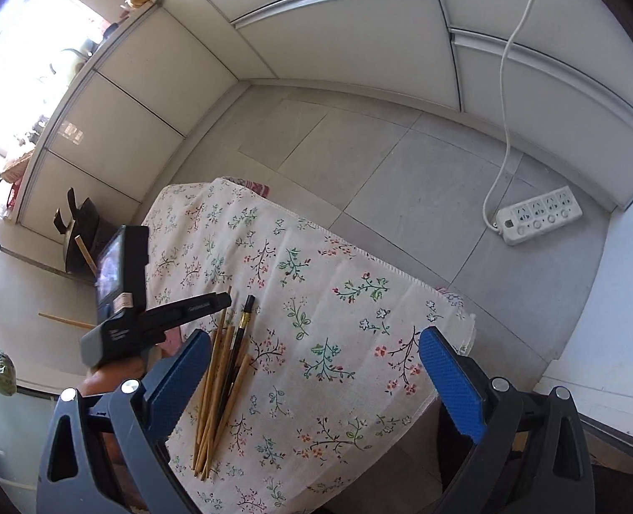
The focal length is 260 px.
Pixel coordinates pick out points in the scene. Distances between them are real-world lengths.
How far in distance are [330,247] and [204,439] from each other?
30.7 centimetres

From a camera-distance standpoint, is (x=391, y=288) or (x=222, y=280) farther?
(x=222, y=280)

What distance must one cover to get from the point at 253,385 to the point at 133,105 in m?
1.232

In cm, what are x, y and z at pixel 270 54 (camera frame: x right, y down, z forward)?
(-16.0, -71.3, 68.7)

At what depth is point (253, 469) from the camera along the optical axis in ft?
0.724

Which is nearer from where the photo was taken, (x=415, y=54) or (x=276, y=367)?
(x=276, y=367)

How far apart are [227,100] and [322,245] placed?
48.75 inches

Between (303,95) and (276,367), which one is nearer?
(276,367)

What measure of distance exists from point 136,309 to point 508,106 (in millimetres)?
603

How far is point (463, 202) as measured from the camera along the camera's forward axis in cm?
46.9

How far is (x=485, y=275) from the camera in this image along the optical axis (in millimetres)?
408

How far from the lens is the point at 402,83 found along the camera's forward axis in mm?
491

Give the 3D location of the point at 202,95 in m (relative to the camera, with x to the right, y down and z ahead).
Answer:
(-0.556, -0.795, 0.989)

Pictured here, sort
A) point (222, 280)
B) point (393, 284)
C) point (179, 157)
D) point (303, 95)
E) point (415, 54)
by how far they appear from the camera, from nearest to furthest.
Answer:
point (393, 284) < point (222, 280) < point (415, 54) < point (303, 95) < point (179, 157)

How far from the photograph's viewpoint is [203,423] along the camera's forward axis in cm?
27.1

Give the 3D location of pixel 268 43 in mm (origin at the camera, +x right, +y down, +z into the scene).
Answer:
(-159, -708, 624)

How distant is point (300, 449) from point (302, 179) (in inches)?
25.36

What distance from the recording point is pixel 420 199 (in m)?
0.520

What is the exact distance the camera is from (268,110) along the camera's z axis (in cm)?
93.4

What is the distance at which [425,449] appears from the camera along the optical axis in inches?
13.85

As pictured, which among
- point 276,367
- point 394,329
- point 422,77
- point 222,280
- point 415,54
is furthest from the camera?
point 422,77

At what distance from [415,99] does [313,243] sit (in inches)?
20.93

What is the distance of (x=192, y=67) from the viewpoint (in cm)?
85.8
